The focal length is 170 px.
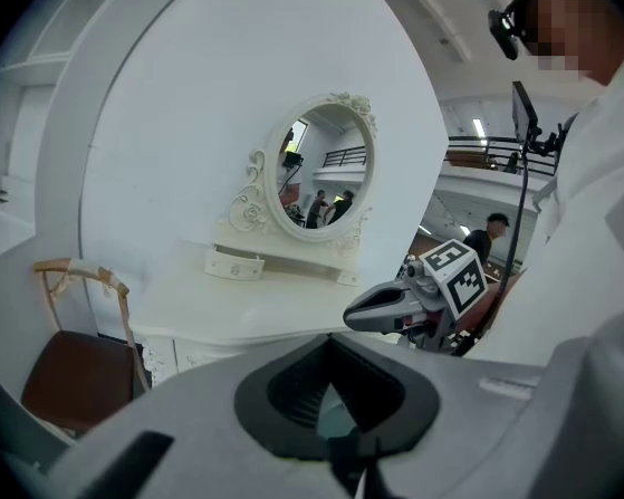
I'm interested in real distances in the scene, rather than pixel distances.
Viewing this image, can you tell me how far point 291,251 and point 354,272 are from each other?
0.362 m

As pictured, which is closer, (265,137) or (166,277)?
(166,277)

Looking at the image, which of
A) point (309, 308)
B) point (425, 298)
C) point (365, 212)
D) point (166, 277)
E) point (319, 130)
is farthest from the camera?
point (365, 212)

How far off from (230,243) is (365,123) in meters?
0.831

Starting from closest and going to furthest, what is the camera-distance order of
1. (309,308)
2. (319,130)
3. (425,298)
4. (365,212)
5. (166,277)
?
(425,298), (166,277), (309,308), (319,130), (365,212)

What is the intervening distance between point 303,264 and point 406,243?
3.055 feet

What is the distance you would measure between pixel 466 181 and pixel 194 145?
4109mm

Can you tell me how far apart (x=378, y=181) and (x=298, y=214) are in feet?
1.658

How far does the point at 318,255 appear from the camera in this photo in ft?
2.872

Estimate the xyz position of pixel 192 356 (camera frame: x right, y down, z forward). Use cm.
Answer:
(-27.2, 23.7, 29.5)

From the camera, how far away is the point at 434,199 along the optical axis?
3388 mm

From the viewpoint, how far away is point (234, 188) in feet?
2.077

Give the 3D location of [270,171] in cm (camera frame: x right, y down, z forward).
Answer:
(-16.7, -31.4, 63.8)

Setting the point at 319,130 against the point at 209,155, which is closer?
the point at 209,155

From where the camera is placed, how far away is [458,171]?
257.6cm

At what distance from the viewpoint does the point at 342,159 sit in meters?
0.806

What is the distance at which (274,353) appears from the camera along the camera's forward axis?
3.14 inches

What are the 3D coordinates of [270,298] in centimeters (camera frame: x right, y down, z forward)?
(-13.3, 15.7, 52.1)

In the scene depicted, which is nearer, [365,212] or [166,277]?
[166,277]

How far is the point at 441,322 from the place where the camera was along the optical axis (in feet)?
0.607

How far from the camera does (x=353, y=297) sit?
76.8 centimetres

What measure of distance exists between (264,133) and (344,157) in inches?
16.46

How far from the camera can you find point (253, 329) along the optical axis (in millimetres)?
373
